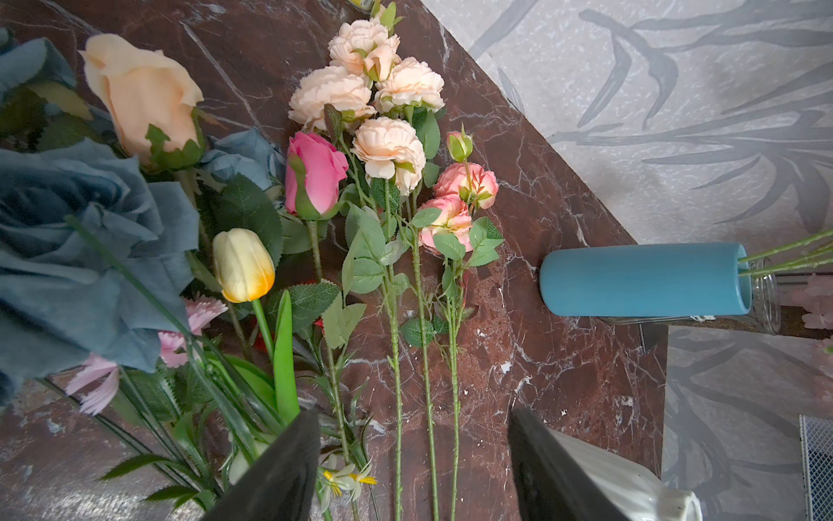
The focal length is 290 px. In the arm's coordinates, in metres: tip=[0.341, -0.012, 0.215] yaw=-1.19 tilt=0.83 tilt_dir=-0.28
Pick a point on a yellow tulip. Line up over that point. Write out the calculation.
Yellow tulip: at (244, 268)
Where the gripper would land: (290, 350)
Gap right in the image ≈ -0.046 m
Gap up in the image ≈ 0.058 m
Image right, in the arm's axes = (cos(yaw), sin(yaw)) = (cos(-1.19), sin(-1.19)) = (0.372, -0.928)
Image up, in the arm's axes = (-sin(yaw), cos(yaw)) = (0.928, 0.372)
Move = gap right * image right + gap up * image up = -0.046 * (0.372, -0.928) + 0.058 * (0.928, 0.372) = (0.037, 0.064) m
Target = tip + move = (0.341, -0.012) + (0.037, 0.064) = (0.378, 0.052) m
Distance to move = sqrt(0.037^2 + 0.064^2) = 0.074 m
Lined up already (within 0.02 m)? 0.074 >= 0.02, so no
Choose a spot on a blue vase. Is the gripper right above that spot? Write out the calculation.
Blue vase: at (646, 279)
Where the gripper would land: (290, 350)
Gap right in the image ≈ 0.365 m
Gap up in the image ≈ 0.064 m
Image right, in the arm's axes = (cos(yaw), sin(yaw)) = (cos(-1.19), sin(-1.19)) = (0.372, -0.928)
Image up, in the arm's axes = (-sin(yaw), cos(yaw)) = (0.928, 0.372)
Move = gap right * image right + gap up * image up = 0.365 * (0.372, -0.928) + 0.064 * (0.928, 0.372) = (0.195, -0.315) m
Target = tip + move = (0.341, -0.012) + (0.195, -0.315) = (0.536, -0.327) m
Distance to move = sqrt(0.195^2 + (-0.315)^2) = 0.370 m
Lined up (within 0.02 m)? 0.370 >= 0.02, so no
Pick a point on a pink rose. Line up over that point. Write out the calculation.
Pink rose: at (475, 181)
Where the gripper would land: (290, 350)
Gap right in the image ≈ 0.174 m
Gap up in the image ≈ 0.166 m
Image right, in the arm's axes = (cos(yaw), sin(yaw)) = (cos(-1.19), sin(-1.19)) = (0.372, -0.928)
Image up, in the arm's axes = (-sin(yaw), cos(yaw)) = (0.928, 0.372)
Move = gap right * image right + gap up * image up = 0.174 * (0.372, -0.928) + 0.166 * (0.928, 0.372) = (0.219, -0.100) m
Target = tip + move = (0.341, -0.012) + (0.219, -0.100) = (0.560, -0.112) m
Distance to move = sqrt(0.219^2 + (-0.100)^2) = 0.241 m
Lined up already (within 0.02 m)? 0.241 >= 0.02, so no
